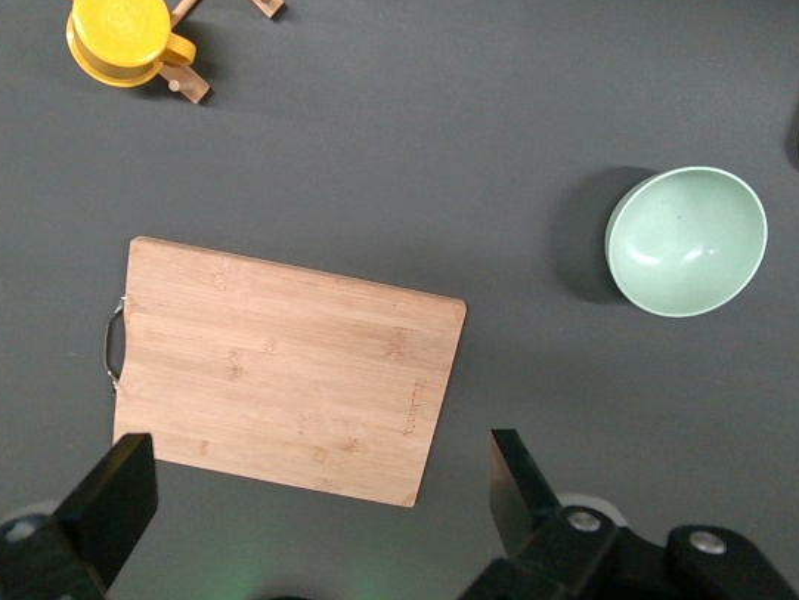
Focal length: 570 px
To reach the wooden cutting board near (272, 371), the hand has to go left.
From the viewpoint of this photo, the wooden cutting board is 577 millimeters away.
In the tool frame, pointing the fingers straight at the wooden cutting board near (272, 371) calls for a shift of 79 millimeters left and 95 millimeters down.
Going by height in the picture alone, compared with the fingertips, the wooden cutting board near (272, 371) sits higher.
